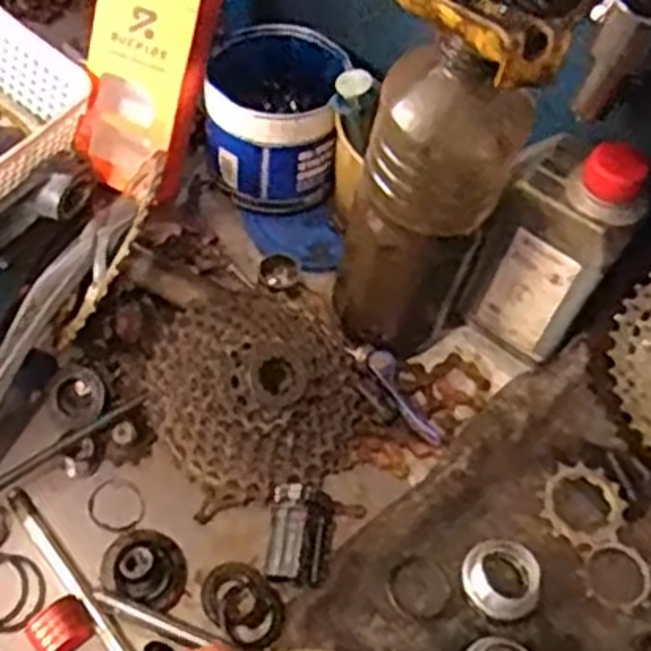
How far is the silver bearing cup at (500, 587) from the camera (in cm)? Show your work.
Edges: (501, 540), (502, 622)
Real size ≈ 4.7 cm
Size in the image = √((502 − 501)² + (622 − 540)²) = 82 px
Focal length ≈ 940 px
Distance = focal length × real size / size in the image = 940 × 4.7 / 82 = 53.9 cm
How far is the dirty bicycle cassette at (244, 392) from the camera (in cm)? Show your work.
Edges: (191, 304), (270, 498)
Real size ≈ 12.9 cm
Size in the image = √((270 − 191)² + (498 − 304)²) = 209 px
Distance = focal length × real size / size in the image = 940 × 12.9 / 209 = 58.0 cm
